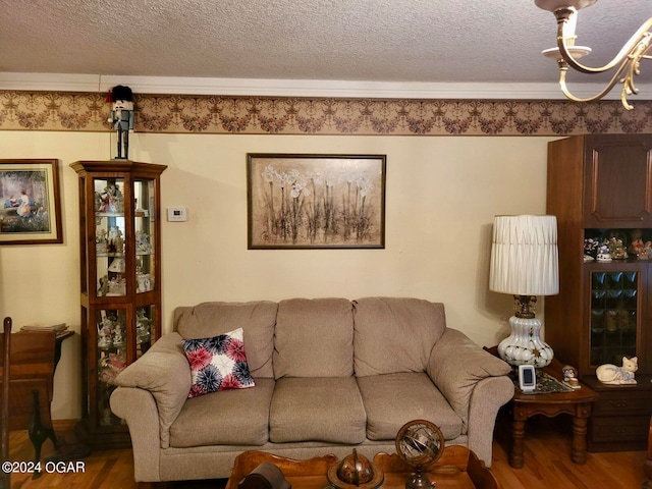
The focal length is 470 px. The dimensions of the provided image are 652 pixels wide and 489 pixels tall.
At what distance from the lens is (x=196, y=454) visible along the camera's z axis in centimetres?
246

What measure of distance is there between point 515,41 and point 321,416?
2305mm

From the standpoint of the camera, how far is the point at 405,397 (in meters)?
2.65

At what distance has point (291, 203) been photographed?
3422 mm

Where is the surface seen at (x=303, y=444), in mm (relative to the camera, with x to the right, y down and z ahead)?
(-122, 1067, 2510)

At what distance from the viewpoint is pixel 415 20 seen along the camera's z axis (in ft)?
7.65

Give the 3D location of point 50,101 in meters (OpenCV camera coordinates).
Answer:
(-1.90, -0.99, 3.25)

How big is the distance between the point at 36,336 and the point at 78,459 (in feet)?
2.67

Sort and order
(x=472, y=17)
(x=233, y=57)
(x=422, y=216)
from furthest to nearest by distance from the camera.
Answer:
(x=422, y=216)
(x=233, y=57)
(x=472, y=17)

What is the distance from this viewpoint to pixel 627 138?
9.88 feet

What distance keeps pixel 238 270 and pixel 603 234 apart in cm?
260

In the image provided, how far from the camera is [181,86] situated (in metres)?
3.30

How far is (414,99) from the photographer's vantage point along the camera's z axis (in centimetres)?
344

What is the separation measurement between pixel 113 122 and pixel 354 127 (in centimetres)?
166

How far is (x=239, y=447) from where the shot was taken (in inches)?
97.0

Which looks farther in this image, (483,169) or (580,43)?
(483,169)

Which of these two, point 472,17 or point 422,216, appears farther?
point 422,216

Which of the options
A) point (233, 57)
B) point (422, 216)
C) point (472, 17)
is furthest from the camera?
point (422, 216)

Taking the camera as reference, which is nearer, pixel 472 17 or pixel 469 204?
pixel 472 17

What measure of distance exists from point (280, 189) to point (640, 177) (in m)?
2.39

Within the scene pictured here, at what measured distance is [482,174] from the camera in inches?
138

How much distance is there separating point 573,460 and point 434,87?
8.54 ft

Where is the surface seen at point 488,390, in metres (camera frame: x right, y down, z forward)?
(0.88, 0.79, 2.56)
